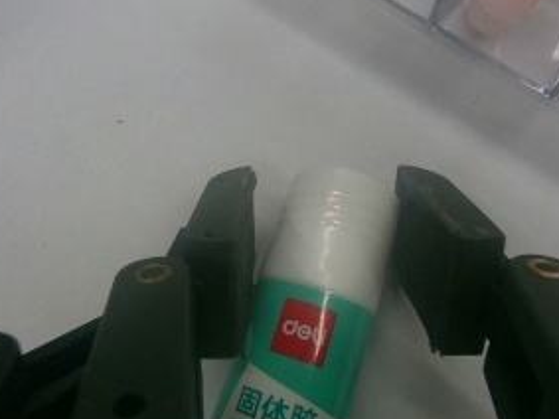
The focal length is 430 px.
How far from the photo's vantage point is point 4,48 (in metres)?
0.13

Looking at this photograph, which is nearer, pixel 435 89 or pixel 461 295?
pixel 461 295

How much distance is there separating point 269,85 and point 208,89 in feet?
0.06

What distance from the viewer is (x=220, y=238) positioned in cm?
7.0

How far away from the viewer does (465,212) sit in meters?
0.08

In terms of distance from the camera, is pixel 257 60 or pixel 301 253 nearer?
pixel 301 253

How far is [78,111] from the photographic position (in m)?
0.12

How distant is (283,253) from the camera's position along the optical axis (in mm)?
85

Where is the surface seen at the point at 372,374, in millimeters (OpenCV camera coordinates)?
(21, 37, 97)

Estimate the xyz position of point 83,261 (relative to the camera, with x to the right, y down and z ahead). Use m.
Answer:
(-0.049, 0.013, 0.108)

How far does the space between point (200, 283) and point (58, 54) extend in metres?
0.10

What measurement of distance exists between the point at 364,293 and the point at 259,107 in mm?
65

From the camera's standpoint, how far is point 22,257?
4.30 inches

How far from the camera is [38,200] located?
0.12 meters

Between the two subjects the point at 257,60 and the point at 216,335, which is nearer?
the point at 216,335

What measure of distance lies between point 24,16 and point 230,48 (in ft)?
0.22

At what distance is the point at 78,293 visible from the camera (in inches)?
4.15

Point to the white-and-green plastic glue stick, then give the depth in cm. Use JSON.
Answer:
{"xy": [315, 303], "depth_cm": 8.3}
